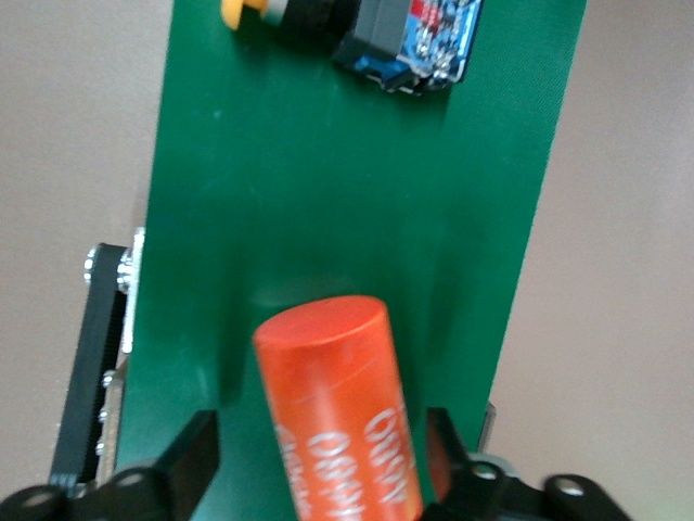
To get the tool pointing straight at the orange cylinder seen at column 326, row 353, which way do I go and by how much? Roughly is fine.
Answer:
Move the gripper 0.00 meters right and 0.04 meters up.
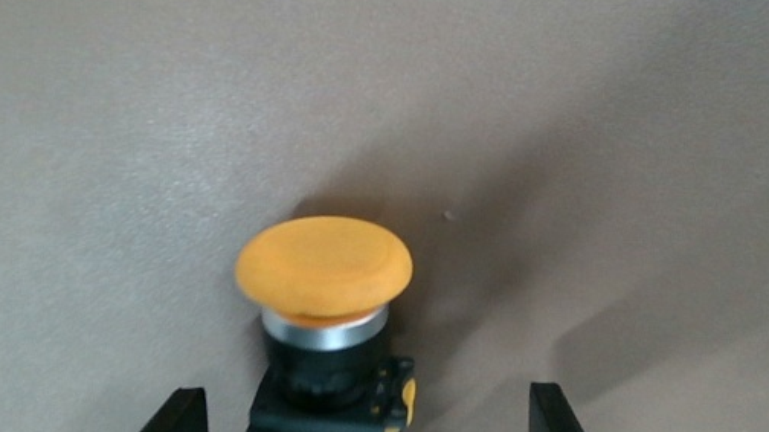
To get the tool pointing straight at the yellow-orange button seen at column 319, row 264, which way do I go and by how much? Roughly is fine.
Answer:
Move the gripper 0.01 meters left and 0.05 meters up.
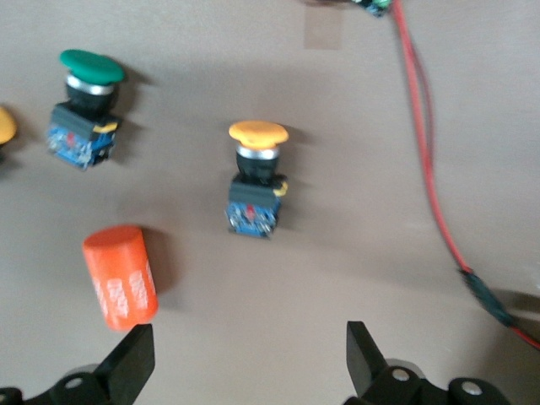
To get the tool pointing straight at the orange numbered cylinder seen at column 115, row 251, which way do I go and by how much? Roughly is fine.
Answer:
Move the gripper 0.12 meters left and 0.02 meters up.
